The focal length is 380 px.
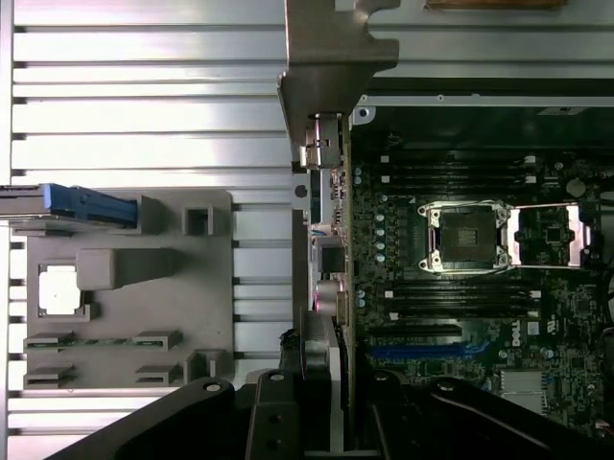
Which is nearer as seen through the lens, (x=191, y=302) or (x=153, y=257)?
(x=153, y=257)

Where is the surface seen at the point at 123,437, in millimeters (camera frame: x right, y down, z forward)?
(-38, 42, 77)

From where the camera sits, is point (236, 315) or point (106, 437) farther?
point (236, 315)

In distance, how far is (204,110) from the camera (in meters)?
0.41

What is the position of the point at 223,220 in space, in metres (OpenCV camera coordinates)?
(-0.088, -0.014, 0.399)

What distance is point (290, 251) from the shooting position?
0.41m

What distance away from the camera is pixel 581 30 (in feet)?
1.36

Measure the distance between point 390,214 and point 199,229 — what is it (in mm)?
196

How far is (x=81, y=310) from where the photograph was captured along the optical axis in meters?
0.39

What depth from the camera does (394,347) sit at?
1.261 feet

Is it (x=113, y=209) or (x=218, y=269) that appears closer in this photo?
(x=113, y=209)

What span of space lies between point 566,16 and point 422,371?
420mm

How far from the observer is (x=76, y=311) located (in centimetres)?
38.7

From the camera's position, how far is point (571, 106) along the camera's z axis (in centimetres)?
25.0

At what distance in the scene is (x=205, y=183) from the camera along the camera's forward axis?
0.41m

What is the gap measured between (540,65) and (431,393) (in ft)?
1.48

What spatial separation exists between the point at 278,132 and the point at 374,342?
0.24m
